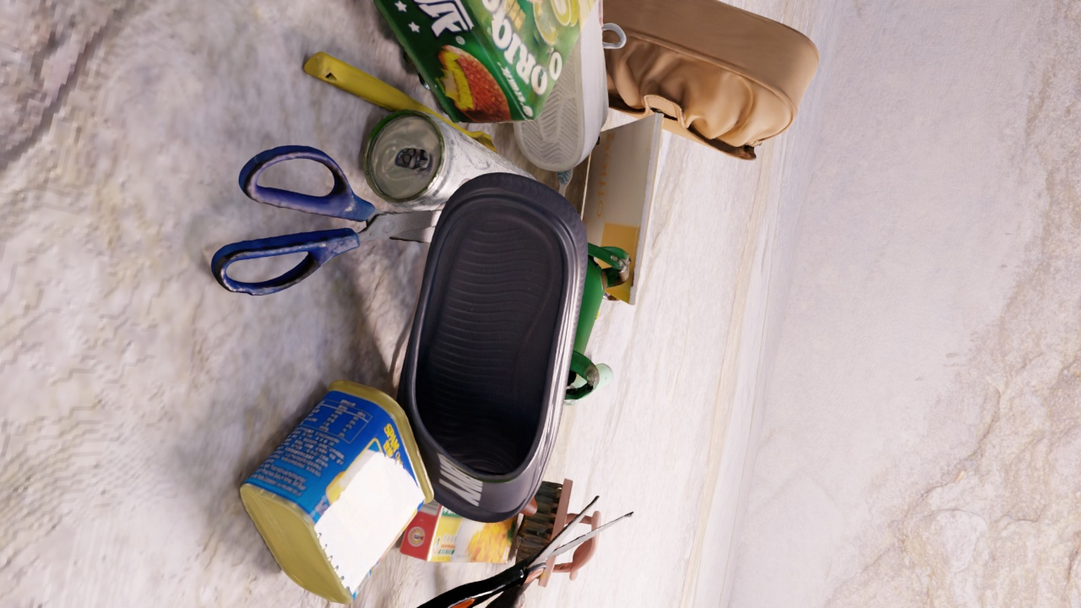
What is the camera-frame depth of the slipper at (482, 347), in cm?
46.2
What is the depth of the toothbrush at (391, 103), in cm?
48.0
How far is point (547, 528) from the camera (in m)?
0.692
